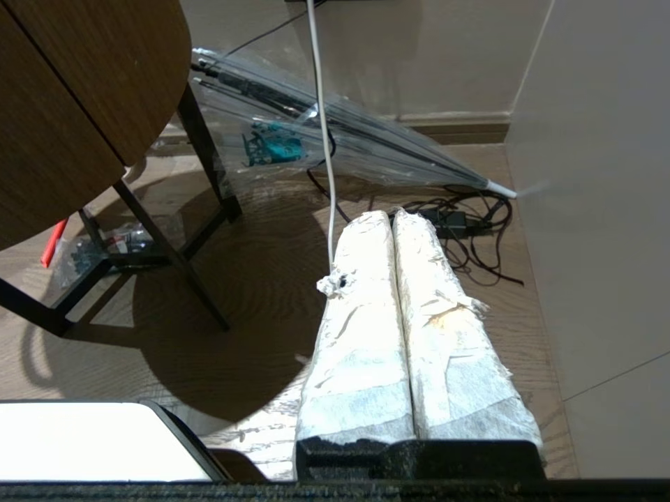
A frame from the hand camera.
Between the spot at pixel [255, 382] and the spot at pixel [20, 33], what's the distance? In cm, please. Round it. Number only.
56
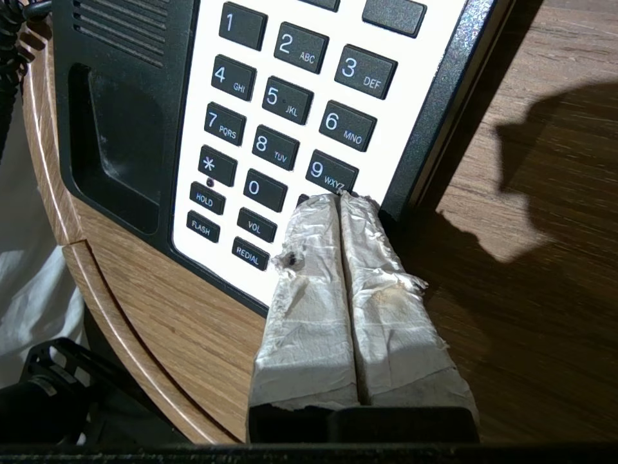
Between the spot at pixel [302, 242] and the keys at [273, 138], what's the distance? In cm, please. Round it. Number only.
4
